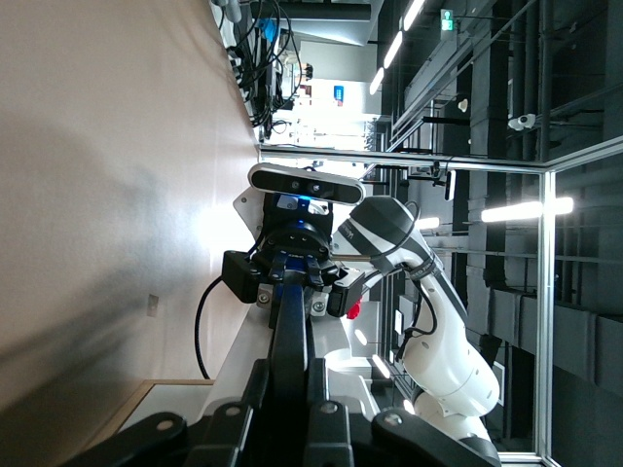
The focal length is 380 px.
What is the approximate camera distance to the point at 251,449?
118 millimetres

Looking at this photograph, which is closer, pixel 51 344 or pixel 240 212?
pixel 51 344

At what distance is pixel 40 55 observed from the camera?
21.7 cm

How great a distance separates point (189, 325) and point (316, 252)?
0.33 meters

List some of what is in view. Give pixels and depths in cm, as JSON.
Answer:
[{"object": "handle", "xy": [291, 331], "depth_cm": 16.4}]

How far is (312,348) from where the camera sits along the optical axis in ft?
0.67

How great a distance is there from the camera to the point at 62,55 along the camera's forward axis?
23.8 centimetres

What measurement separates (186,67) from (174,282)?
28.2cm

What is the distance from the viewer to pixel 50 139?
0.23 meters

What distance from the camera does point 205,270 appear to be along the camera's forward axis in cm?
64.7

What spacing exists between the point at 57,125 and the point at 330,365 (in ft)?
0.73

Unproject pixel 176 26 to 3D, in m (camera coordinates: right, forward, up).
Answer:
(-0.166, 0.452, 0.255)

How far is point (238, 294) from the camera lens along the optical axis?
0.28 meters

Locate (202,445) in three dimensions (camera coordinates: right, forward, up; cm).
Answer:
(-2.8, 9.4, -5.2)

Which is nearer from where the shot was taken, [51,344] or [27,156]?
[27,156]

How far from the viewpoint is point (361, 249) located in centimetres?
58.1

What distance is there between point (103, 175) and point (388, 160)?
4.180 feet

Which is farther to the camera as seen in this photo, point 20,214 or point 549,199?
point 549,199
